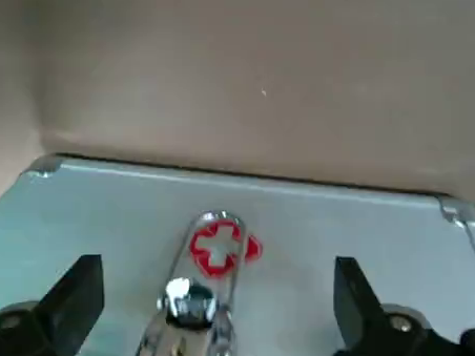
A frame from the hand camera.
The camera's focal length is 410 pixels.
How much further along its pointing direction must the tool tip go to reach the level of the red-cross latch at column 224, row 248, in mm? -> 19 mm ahead.
